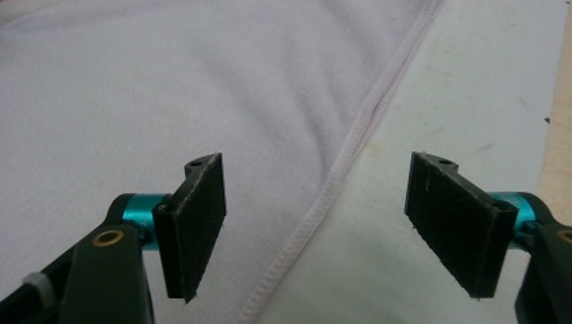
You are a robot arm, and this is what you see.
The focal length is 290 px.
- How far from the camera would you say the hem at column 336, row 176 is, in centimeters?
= 14.5
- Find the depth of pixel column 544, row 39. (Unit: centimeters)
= 18.6
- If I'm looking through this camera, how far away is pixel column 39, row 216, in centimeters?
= 15.4
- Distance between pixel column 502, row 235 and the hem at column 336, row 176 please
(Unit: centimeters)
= 8.6
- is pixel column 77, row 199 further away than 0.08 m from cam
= Yes.
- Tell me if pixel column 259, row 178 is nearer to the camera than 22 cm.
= Yes.
